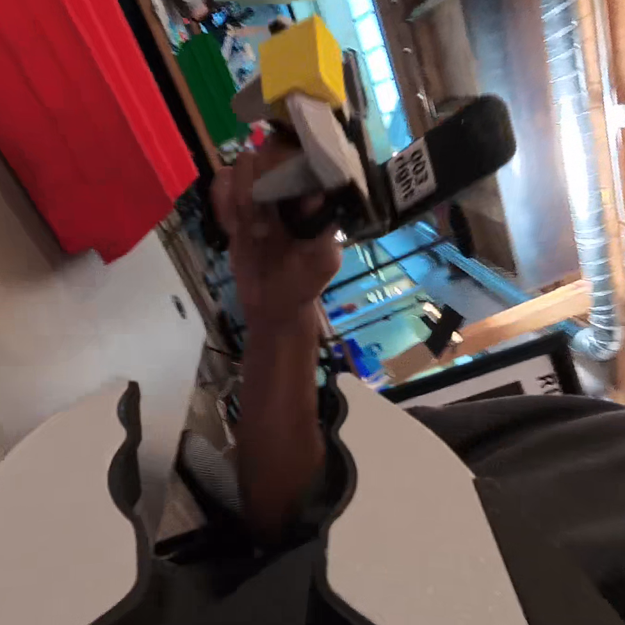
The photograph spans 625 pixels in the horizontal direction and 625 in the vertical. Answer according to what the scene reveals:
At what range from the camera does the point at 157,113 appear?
1.878ft

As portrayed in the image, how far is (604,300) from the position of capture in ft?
13.966

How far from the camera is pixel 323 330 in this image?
3.501 meters

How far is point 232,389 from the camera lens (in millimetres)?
3557

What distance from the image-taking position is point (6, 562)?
0.063m

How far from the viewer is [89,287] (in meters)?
0.438

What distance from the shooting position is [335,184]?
300mm

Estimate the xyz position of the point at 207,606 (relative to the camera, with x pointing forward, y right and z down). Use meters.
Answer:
(0.347, -0.080, 0.223)

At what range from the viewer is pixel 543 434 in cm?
40.8

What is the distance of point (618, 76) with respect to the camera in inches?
166.65
